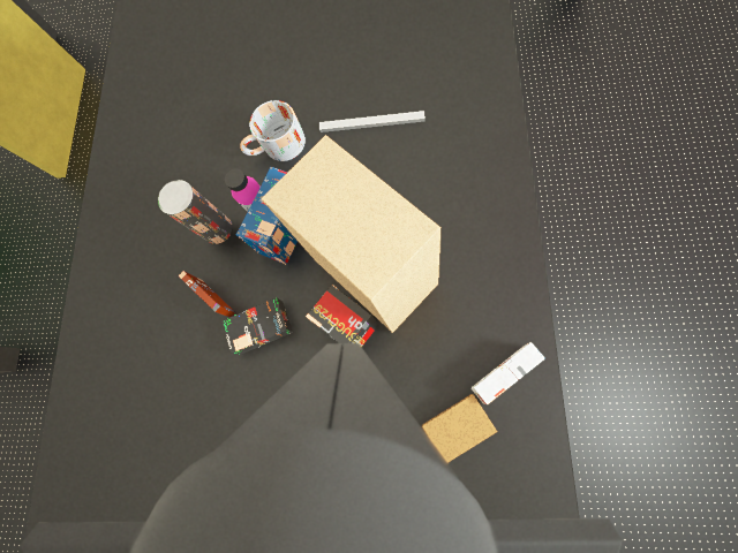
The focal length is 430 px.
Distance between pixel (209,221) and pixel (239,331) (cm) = 17.4
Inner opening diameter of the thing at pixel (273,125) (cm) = 7.2
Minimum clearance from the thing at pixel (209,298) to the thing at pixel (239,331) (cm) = 0.8
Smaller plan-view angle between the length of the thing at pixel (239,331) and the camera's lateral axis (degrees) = 22
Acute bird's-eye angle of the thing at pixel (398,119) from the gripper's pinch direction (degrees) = 1
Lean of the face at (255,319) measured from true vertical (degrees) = 90
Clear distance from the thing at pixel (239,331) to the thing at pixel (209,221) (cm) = 13.7
